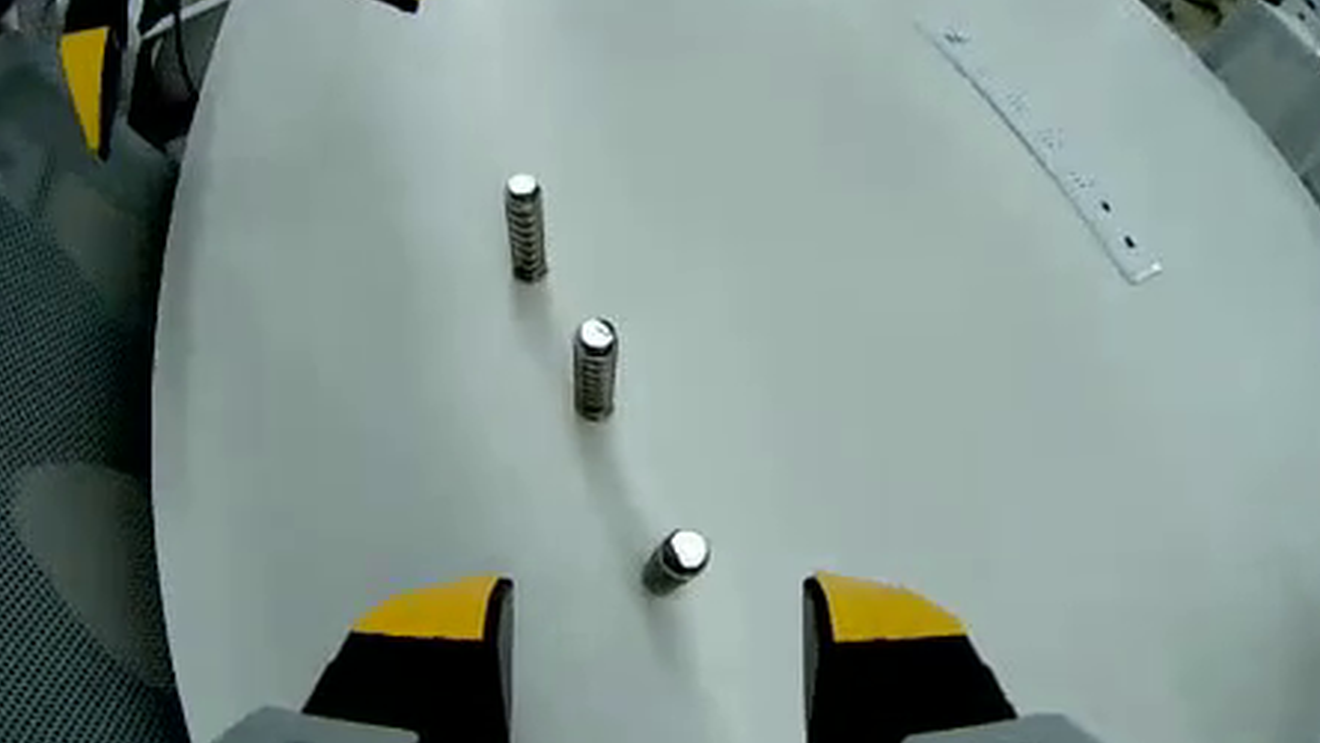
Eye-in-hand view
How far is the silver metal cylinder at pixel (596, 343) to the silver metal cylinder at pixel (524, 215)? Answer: 7.3 cm
